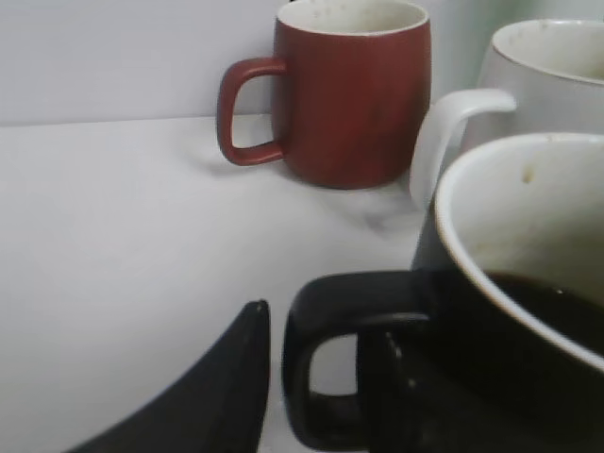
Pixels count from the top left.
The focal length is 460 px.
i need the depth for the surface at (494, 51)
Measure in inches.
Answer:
I'd estimate 7.3 in.
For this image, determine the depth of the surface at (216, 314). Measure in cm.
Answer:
Close to 18.0 cm.
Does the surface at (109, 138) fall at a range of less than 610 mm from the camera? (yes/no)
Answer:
Yes.
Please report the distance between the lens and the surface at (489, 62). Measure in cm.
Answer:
Approximately 18.9 cm.
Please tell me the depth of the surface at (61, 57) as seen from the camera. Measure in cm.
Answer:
The depth is 30.2 cm.
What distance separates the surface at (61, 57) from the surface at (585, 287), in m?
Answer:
About 0.313 m apart.
